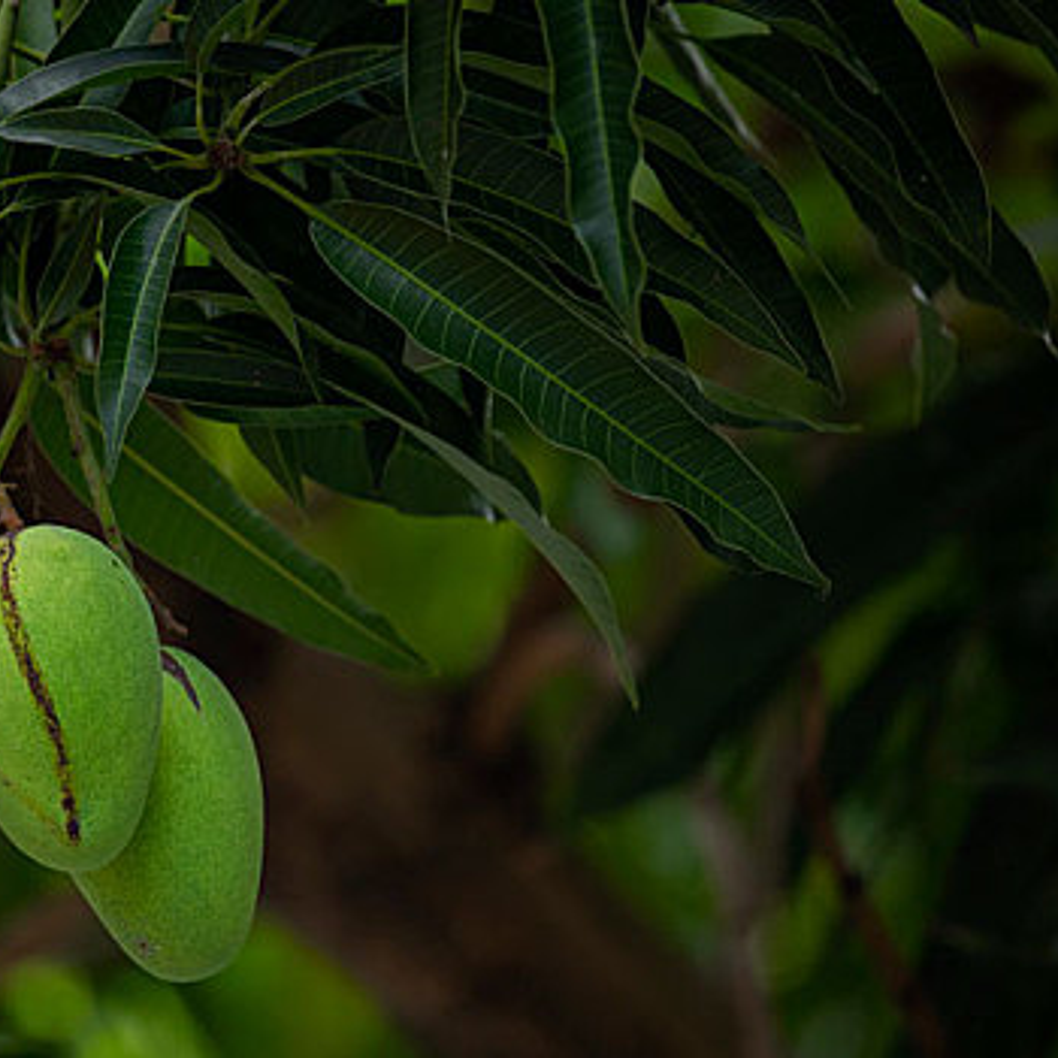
> Please work out how wide the leaf seen at 560,376 is. Give it in mm. No need to be exact. Digits only.
37
> How long is the leaf seen at 560,376 physically? Give it in mm. No need to be exact. Digits only.
197
> Need depth of the cluster of mango seen at 1,739 from the camera. Give it in mm. No need to be exact. Digits only.
966
> Distance of the green mango seen at 55,693 relative to the leaf seen at 560,376? Give it in mm. No need to be exact. Digits only.
194
> Say the depth of the green mango seen at 55,693. Give it in mm. No need to be exact. Digits only.
966
